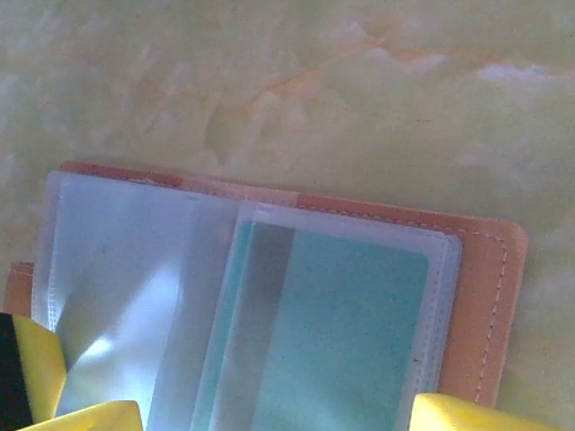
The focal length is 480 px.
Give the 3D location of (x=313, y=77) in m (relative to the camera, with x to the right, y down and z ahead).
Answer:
(0.008, -0.041, 0.145)

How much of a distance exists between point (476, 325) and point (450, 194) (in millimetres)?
33

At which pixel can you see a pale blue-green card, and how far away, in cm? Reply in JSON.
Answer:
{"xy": [345, 369], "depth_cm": 11.6}

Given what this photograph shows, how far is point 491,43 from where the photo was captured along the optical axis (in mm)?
125

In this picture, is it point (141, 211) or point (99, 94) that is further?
point (99, 94)

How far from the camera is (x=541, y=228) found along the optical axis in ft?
0.37

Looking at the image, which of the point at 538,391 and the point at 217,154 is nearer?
the point at 538,391

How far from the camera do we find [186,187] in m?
0.16

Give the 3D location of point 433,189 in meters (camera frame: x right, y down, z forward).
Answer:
(0.037, -0.007, 0.125)

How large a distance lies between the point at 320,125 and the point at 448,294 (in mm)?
60

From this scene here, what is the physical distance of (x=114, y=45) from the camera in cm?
18.5

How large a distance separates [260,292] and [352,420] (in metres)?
0.04

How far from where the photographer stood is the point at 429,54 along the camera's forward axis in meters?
0.13

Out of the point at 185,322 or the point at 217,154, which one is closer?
the point at 185,322

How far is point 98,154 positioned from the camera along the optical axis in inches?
7.04

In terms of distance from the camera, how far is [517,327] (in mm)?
111

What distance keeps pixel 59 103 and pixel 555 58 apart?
0.17 m

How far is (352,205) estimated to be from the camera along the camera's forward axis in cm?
13.2
